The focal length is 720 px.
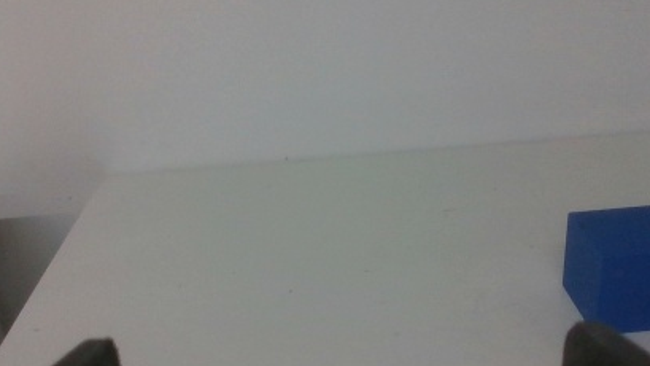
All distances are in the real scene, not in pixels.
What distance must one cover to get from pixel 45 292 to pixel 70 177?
0.662 ft

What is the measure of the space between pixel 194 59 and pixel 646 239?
396mm

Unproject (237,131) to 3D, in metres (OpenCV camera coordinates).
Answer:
(-0.079, -0.047, 0.654)

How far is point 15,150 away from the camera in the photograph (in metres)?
0.663

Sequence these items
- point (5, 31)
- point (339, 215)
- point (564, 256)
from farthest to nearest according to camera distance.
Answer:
point (5, 31) > point (339, 215) > point (564, 256)

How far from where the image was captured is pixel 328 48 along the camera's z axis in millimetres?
620

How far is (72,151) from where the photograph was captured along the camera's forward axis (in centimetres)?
66.4

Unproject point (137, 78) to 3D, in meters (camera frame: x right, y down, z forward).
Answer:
(-0.164, -0.091, 0.632)

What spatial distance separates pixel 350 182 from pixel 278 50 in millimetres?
129

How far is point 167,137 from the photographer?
0.657 metres

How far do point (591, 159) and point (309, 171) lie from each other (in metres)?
0.242

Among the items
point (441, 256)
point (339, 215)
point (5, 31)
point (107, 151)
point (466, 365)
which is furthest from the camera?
point (107, 151)

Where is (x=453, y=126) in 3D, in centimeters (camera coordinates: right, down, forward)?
(11.6, -5.1, 65.1)

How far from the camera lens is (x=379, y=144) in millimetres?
659

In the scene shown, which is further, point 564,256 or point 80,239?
point 80,239

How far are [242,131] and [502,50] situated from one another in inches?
9.42

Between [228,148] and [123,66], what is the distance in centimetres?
11.6

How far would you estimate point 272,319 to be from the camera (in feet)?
1.444

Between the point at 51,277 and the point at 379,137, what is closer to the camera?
the point at 51,277

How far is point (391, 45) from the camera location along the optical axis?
0.618 metres

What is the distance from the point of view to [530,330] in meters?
0.407

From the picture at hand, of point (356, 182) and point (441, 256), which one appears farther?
point (356, 182)

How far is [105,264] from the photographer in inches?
20.54
